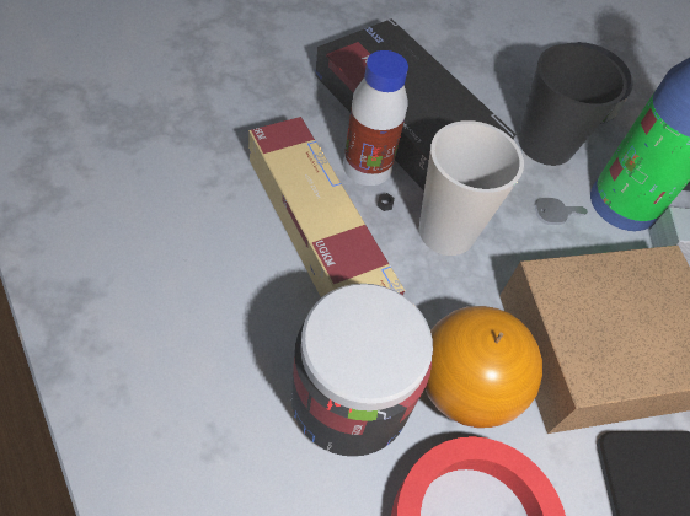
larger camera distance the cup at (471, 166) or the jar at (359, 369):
The cup
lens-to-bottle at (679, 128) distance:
17.9 in
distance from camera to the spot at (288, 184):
19.3 in
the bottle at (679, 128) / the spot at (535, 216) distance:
5.2 in
